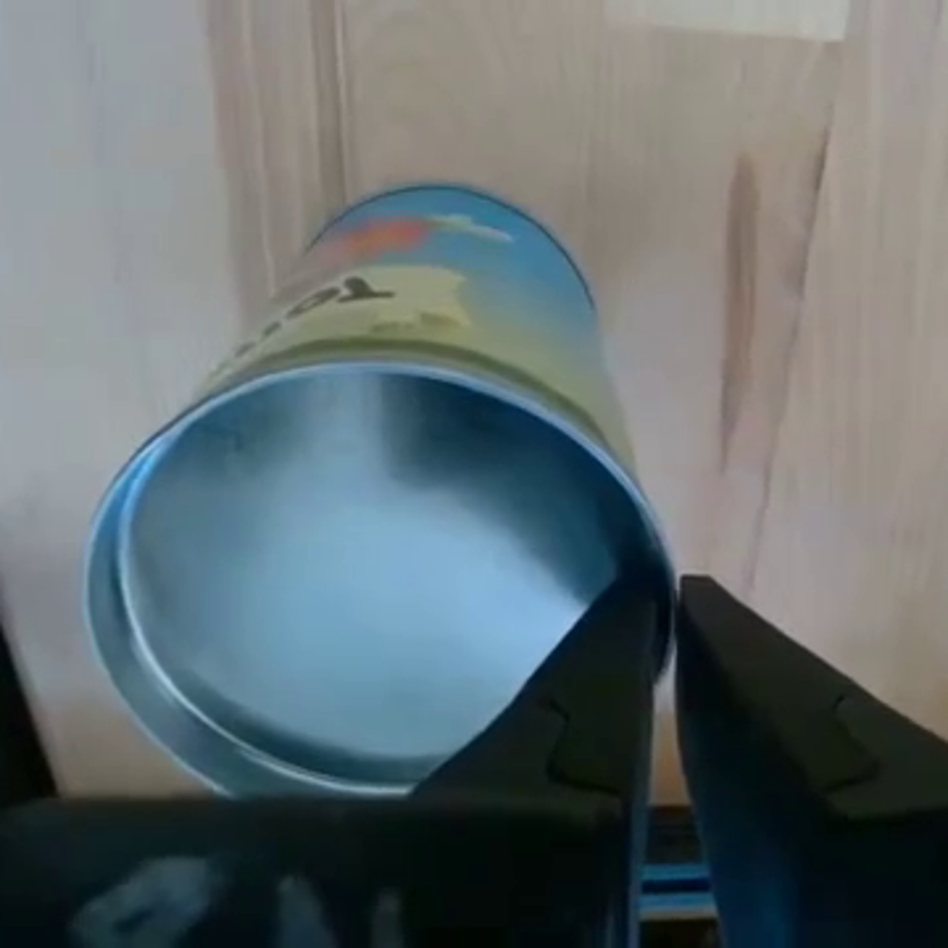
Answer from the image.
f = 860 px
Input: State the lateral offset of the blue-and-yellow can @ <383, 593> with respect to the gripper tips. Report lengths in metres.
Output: Left 0.039 m.
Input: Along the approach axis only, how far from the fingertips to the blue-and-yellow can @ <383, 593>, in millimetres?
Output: ~6 mm.
